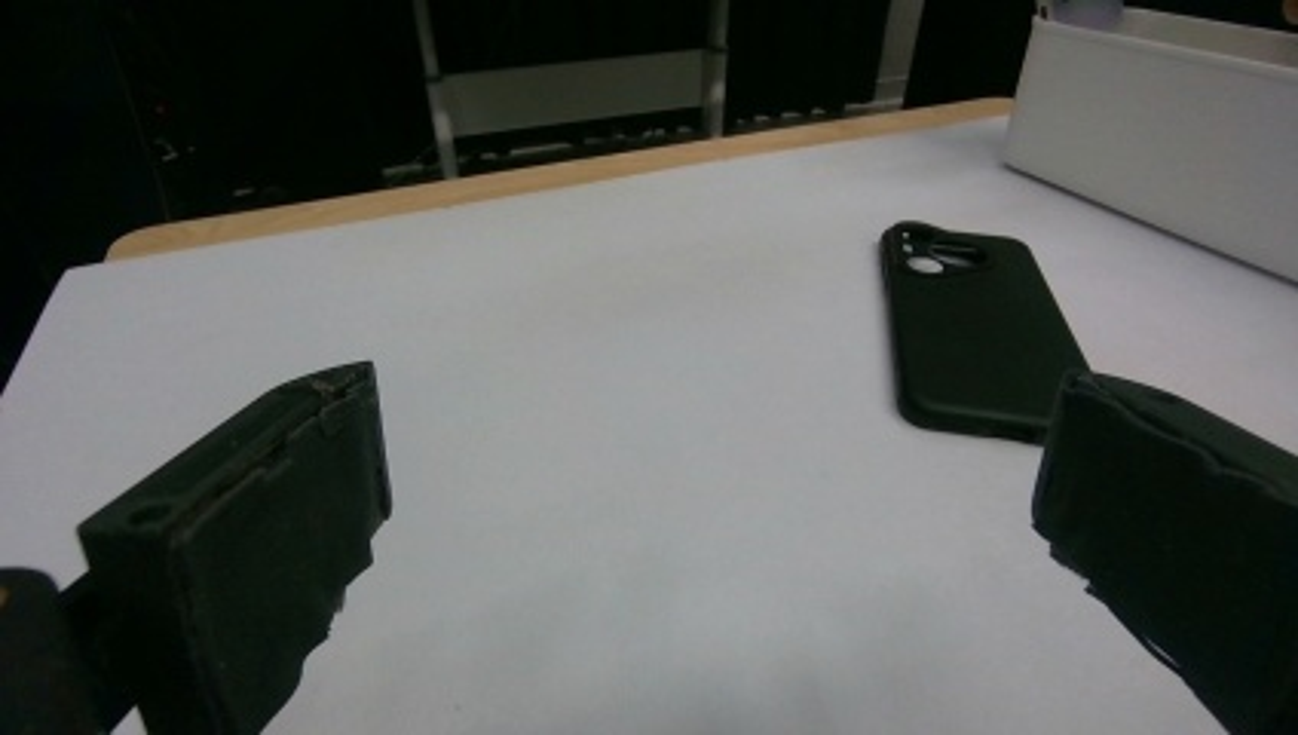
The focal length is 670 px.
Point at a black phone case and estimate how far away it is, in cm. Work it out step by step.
Location: (984, 344)
Opposite edges: (890, 321), (1075, 345)
Apparent size = sqrt((1075 - 890)^2 + (345 - 321)^2) = 187 px
True size: about 7.7 cm
Depth = focal length * true size / apparent size = 670 * 7.7 / 187 = 27.6 cm
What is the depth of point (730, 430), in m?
0.25
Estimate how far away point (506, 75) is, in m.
1.62
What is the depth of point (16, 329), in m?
1.07
